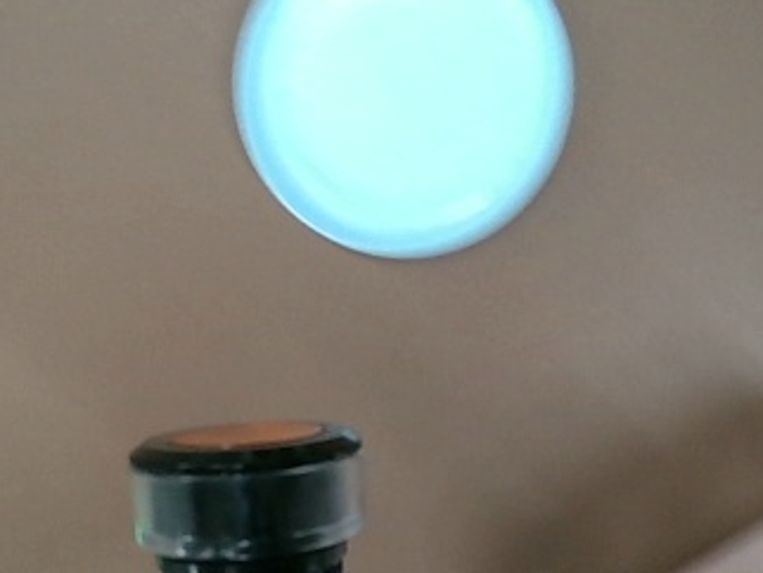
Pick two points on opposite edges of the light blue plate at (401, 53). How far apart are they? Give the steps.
Actual span ≈ 19.1 cm
Edge pixels: (235, 84), (572, 84)
Span in pixels = 572 - 235 = 337 px
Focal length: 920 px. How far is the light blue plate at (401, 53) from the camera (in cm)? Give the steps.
Depth = focal length × actual span / span in pixels = 920 × 19.1 / 337 = 52.1 cm
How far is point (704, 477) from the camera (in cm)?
60.0
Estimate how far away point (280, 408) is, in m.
0.602
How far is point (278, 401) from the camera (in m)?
0.601
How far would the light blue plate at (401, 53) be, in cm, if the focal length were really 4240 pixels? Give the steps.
Depth = focal length × actual span / span in pixels = 4240 × 19.1 / 337 = 240.3 cm
